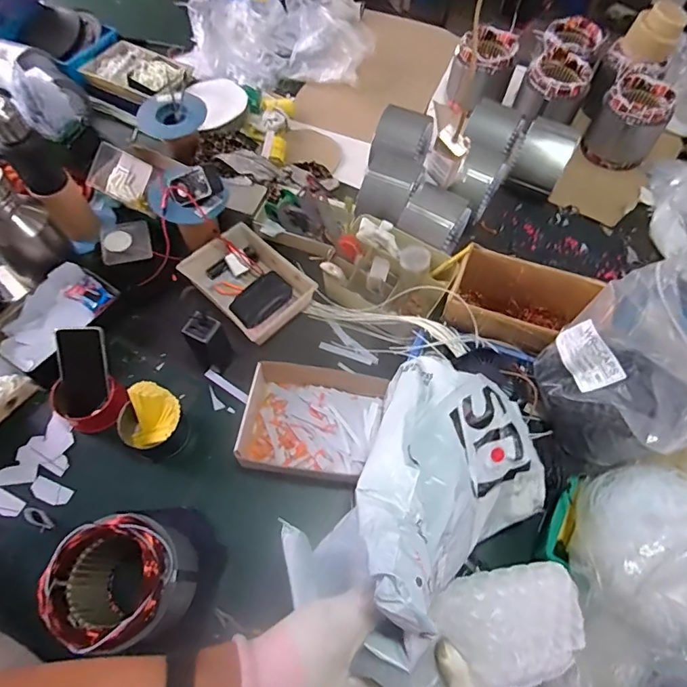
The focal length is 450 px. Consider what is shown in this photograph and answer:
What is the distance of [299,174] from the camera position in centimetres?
112.5

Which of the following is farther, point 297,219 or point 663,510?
point 297,219

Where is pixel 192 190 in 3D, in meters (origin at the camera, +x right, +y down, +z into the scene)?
(-0.292, -0.296, 0.879)

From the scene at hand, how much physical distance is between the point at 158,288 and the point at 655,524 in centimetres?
93.8

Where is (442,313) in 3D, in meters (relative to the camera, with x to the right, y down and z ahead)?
(0.185, -0.056, 0.849)

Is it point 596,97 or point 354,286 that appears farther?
point 596,97

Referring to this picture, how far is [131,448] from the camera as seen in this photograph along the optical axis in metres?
0.79

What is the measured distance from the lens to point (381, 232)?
91.0 cm

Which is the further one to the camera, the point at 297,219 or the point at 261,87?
the point at 261,87

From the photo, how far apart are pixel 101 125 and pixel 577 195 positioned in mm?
1263

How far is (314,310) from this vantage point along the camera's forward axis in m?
0.95

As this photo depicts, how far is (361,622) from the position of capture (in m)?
0.39

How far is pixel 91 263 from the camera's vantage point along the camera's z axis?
101.3cm

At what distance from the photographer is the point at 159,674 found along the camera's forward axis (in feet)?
1.20

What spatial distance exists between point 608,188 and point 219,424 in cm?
106.8

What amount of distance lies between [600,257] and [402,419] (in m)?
0.80

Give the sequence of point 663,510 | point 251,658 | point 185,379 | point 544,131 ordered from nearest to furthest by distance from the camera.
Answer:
point 251,658 < point 663,510 < point 185,379 < point 544,131

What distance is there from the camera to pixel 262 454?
79.3cm

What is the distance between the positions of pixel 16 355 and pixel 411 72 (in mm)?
1218

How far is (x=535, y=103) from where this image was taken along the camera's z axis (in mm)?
1109

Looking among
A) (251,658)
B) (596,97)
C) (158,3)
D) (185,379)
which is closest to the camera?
(251,658)

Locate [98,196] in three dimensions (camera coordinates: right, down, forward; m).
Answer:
(-0.580, -0.348, 1.077)

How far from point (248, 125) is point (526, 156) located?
69.6 cm
